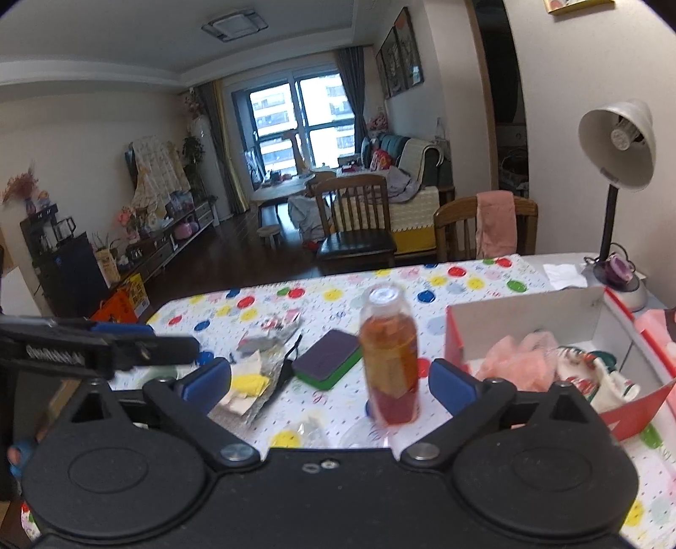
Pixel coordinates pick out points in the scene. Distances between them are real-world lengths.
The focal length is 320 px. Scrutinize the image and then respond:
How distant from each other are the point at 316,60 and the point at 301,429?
4.86 meters

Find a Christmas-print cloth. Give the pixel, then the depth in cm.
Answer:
(592, 372), 24.1 cm

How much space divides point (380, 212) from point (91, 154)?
2837 millimetres

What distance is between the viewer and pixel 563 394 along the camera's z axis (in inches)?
3.02

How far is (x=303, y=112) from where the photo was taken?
423.5cm

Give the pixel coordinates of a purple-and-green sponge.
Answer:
(330, 359)

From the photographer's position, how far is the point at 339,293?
67.7 centimetres

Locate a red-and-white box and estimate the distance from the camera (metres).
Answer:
(524, 317), 0.382 metres

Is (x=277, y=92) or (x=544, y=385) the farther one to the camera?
(x=277, y=92)

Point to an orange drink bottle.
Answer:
(390,359)

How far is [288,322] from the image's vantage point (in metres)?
0.58

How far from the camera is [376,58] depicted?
3.40 m

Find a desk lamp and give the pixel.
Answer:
[612, 168]

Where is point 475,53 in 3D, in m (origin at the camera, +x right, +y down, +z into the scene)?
(0.918, -1.506, 1.453)

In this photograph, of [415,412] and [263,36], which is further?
[263,36]

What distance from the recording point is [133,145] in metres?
2.79

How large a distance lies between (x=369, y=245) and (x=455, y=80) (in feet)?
4.08

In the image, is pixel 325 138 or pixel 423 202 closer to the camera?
pixel 423 202

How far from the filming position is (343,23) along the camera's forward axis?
289.0cm

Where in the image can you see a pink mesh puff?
(517, 362)

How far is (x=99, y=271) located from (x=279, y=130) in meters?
3.49

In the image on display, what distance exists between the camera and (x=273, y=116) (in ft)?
14.16

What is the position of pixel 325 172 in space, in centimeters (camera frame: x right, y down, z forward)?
(-9.8, -158.0, 412.5)
